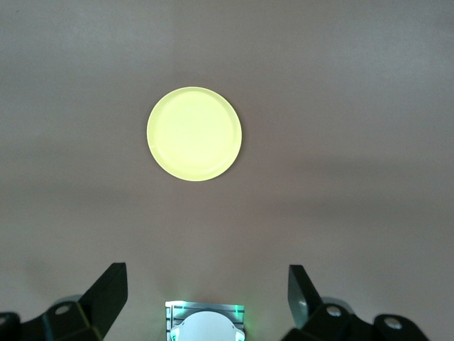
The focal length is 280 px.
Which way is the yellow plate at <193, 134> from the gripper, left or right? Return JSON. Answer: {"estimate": "left"}
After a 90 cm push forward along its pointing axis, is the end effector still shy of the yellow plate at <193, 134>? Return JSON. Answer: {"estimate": false}
